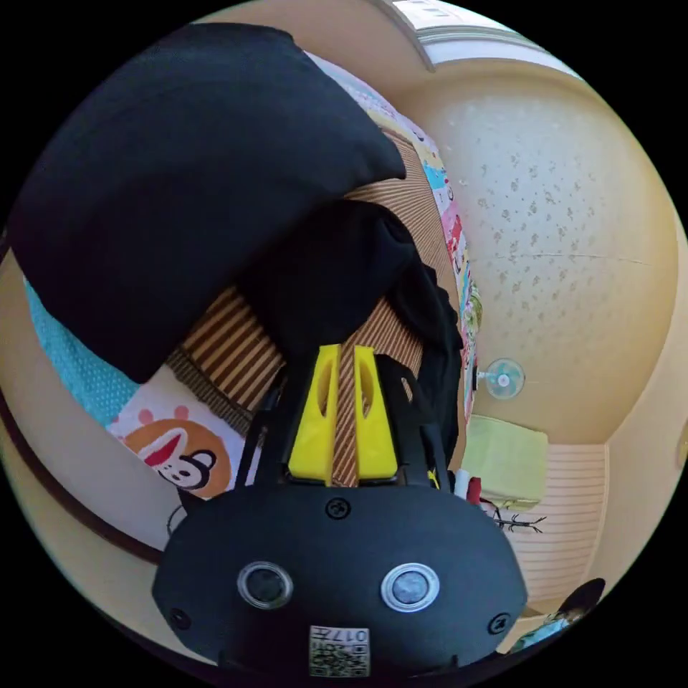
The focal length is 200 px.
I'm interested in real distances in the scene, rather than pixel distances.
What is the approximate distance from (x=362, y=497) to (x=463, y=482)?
0.988 m

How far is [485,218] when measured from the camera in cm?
101.4

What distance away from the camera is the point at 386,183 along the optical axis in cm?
29.9

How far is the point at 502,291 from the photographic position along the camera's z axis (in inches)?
50.01

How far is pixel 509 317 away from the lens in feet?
4.445

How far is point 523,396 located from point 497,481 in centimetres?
102.6

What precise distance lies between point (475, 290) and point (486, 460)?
6.523ft

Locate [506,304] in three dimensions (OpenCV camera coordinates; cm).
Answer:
(129.7, -37.2, 131.0)

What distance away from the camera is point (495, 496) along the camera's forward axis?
1.598m

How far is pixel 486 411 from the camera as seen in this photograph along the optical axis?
2.156 m

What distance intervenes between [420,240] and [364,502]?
1.697ft

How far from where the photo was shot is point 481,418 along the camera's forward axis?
2.240 metres

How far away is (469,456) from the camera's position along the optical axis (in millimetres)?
2001

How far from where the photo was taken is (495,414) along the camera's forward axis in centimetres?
210.6

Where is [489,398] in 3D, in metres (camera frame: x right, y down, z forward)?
(1.693, 0.571, 1.993)

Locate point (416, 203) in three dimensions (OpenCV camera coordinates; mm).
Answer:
(187, -389, 434)

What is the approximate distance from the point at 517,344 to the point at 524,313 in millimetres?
324
